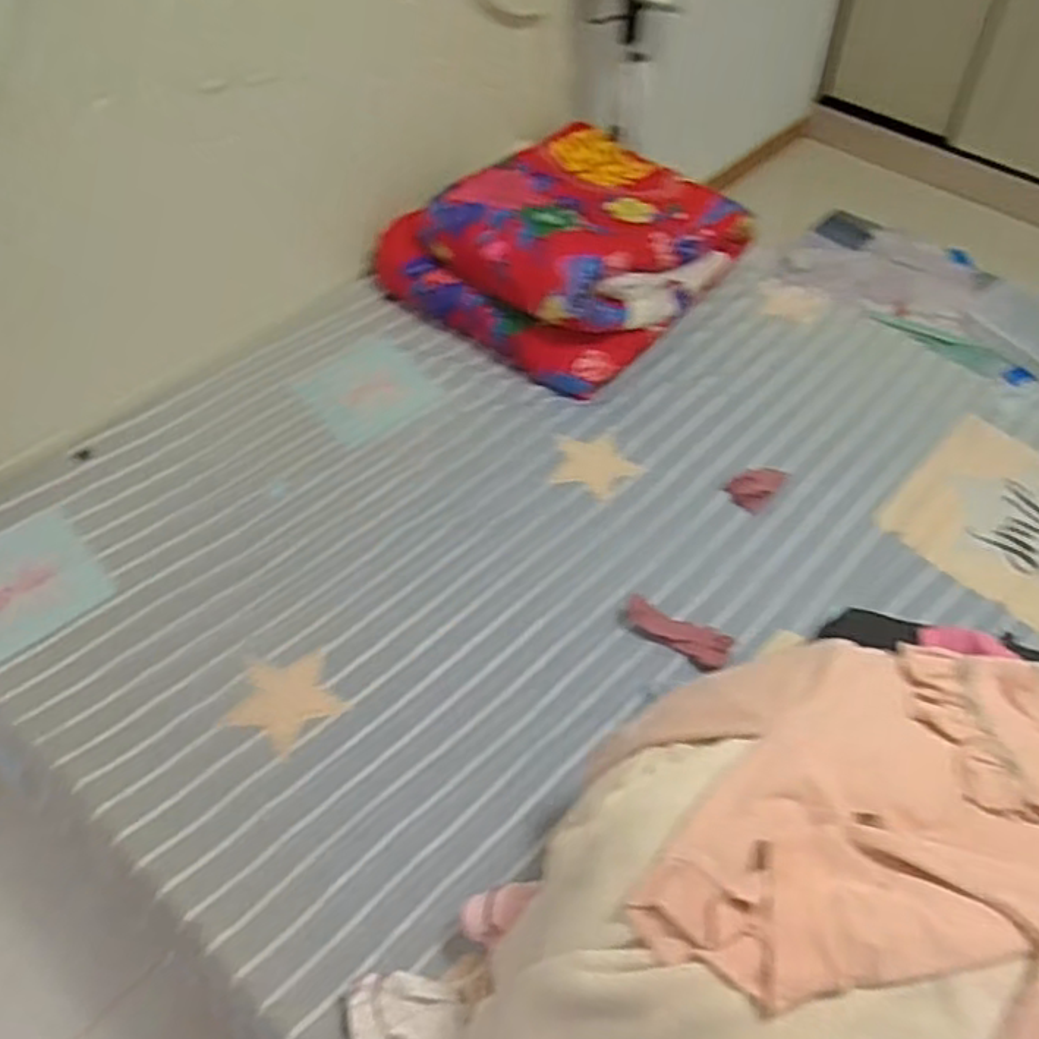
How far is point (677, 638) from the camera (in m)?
1.20
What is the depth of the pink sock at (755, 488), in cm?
141.4
